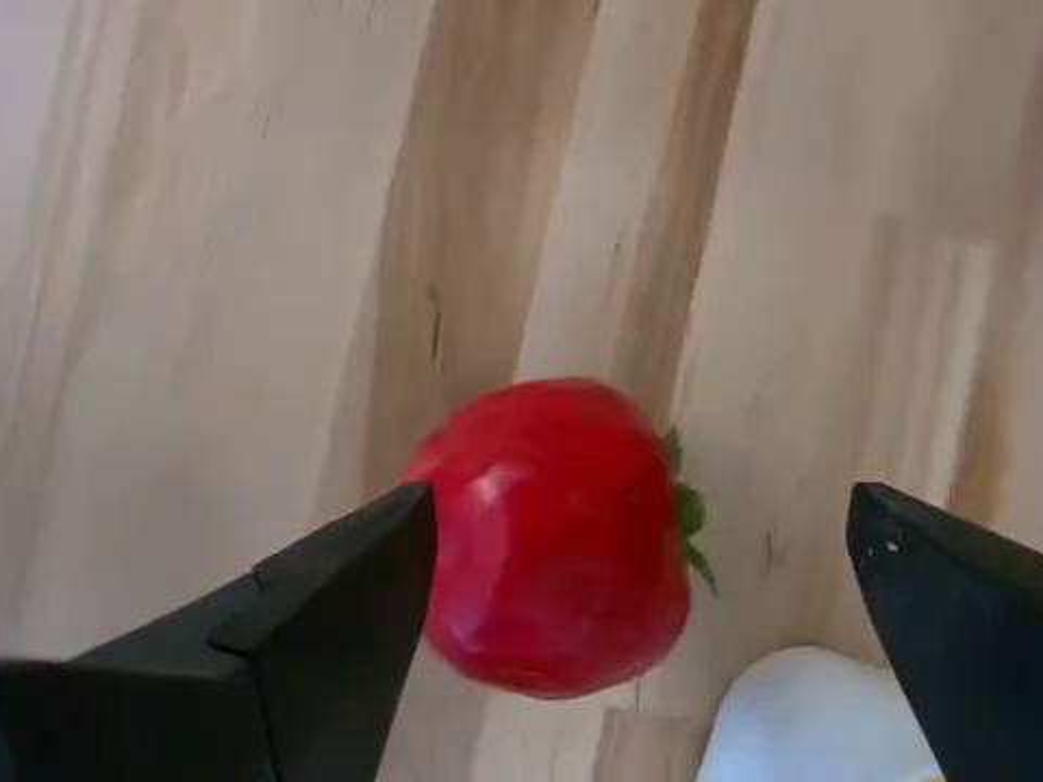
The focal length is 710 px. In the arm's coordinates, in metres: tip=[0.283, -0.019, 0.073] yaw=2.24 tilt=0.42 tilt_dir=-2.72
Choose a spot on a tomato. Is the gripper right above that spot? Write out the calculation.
Tomato: at (546, 465)
Spot straight below the gripper: (627, 505)
Error right in the picture ≈ -0.015 m
Error up in the picture ≈ 0.008 m
Picture right, in the arm's axes = (cos(yaw), sin(yaw)) = (cos(2.24), sin(2.24)) = (-0.620, 0.784)
Picture up, in the arm's axes = (-sin(yaw), cos(yaw)) = (-0.784, -0.620)
Move = error right × picture right + error up × picture up = -0.015 × (-0.620, 0.784) + 0.008 × (-0.784, -0.620) = (0.003, -0.017) m
New position = tip + move = (0.283, -0.019) + (0.003, -0.017) = (0.286, -0.036) m
Length of the move = √(0.003² + (-0.017)²) = 0.017 m
Lined up (within 0.02 m)? 0.017 < 0.02, so yes
